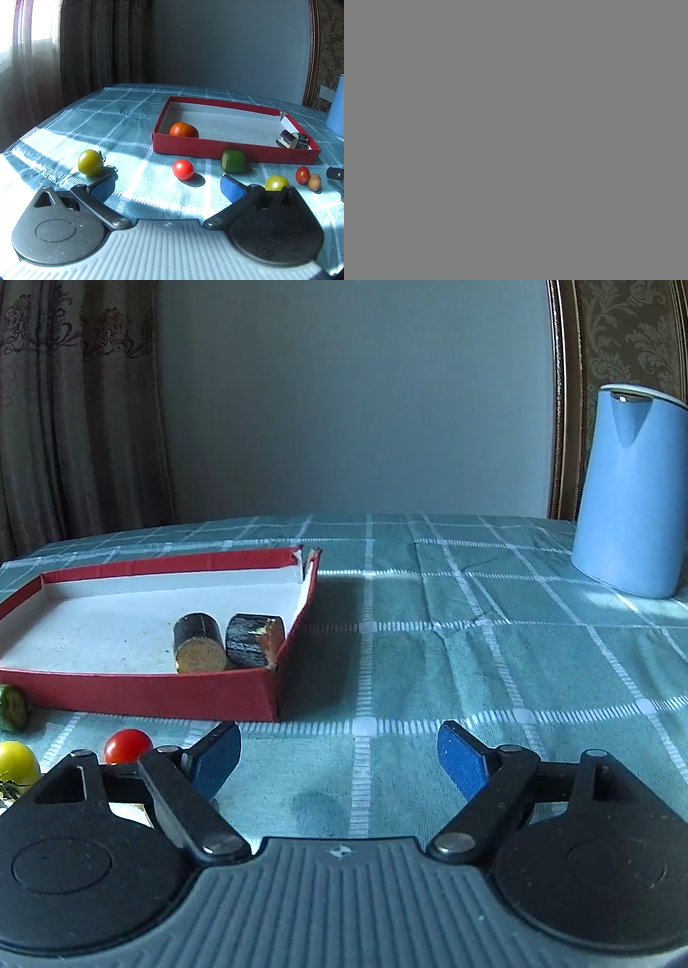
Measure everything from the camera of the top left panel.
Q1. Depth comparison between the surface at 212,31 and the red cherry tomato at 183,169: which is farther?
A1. The surface at 212,31.

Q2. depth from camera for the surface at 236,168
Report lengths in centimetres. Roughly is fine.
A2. 20 centimetres.

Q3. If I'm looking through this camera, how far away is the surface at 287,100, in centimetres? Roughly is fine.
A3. 95 centimetres.

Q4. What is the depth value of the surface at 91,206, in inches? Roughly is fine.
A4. 3 inches.

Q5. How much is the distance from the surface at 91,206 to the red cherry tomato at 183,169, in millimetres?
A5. 134 millimetres.

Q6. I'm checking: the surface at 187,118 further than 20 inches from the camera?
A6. No.

